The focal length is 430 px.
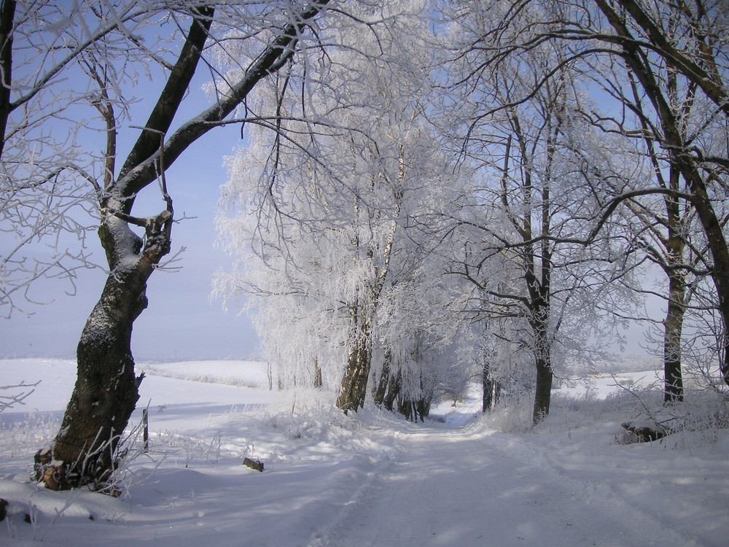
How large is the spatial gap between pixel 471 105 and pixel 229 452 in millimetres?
6524

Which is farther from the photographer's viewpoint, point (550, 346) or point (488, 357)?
point (488, 357)

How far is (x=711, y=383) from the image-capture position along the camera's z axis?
5977mm

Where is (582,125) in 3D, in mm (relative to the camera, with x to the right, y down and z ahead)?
(3772, -2571, 7539)

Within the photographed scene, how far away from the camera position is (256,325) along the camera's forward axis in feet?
52.2

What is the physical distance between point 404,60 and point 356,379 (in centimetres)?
873

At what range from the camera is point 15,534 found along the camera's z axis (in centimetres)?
261

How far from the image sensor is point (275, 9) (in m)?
3.41

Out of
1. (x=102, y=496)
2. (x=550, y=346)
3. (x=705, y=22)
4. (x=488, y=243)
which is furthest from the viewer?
(x=550, y=346)

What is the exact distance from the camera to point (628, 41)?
183 inches

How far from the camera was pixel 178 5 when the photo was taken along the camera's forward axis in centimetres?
326

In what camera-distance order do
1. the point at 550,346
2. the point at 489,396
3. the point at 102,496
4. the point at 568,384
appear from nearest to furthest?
the point at 102,496 < the point at 550,346 < the point at 568,384 < the point at 489,396

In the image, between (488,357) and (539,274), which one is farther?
(488,357)

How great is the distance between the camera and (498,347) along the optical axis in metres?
16.9

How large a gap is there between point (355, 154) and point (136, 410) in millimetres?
13284

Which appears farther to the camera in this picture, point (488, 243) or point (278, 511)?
point (488, 243)

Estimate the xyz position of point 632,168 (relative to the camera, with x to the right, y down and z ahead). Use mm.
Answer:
(4947, -1945, 8031)

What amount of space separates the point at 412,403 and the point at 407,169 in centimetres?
1892

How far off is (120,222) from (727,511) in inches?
231

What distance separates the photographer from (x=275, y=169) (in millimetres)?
4898

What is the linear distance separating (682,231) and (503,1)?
188 inches

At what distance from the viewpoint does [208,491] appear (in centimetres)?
434

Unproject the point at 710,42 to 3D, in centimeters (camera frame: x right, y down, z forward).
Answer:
(475, -317, 597)
